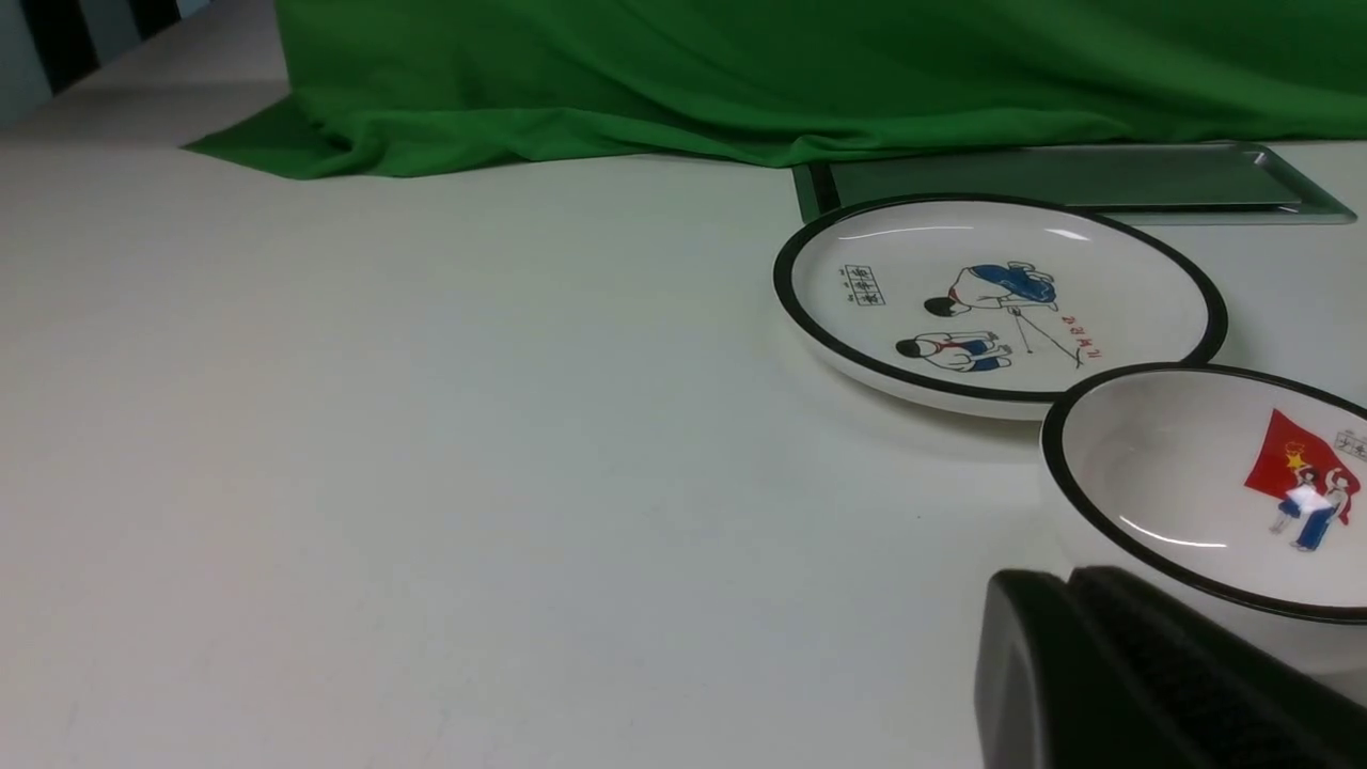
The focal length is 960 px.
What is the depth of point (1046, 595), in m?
0.11
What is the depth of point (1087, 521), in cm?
26.3
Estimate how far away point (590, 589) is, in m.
0.32
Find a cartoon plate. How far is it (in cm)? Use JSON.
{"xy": [970, 297], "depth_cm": 46.1}
